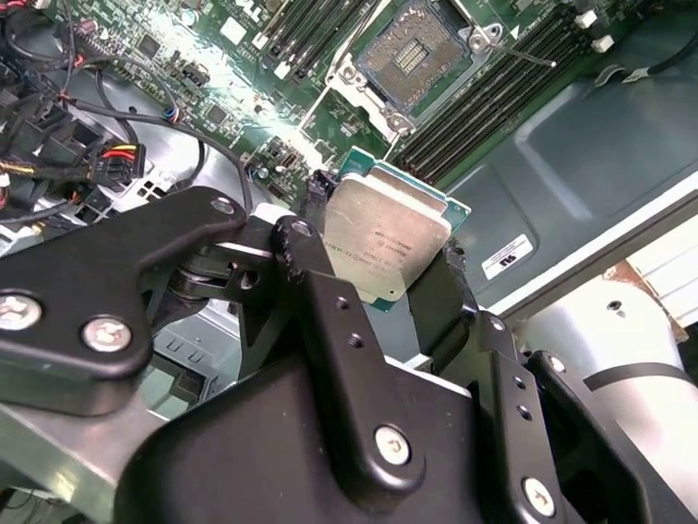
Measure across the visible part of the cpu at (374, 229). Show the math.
Real size ≈ 4.1 cm
Opposite edges: (326, 202), (430, 262)
Size in pixels = sqrt((430 - 326)^2 + (262 - 202)^2) = 120 px
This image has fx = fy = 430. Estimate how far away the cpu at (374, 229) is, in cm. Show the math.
Depth = focal length * real size / size in pixels = 430 * 4.1 / 120 = 14.7 cm
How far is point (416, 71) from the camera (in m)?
0.287
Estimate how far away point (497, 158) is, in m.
0.310
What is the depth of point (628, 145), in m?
0.225
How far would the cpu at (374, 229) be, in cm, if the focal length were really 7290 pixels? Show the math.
Depth = focal length * real size / size in pixels = 7290 * 4.1 / 120 = 249.1 cm
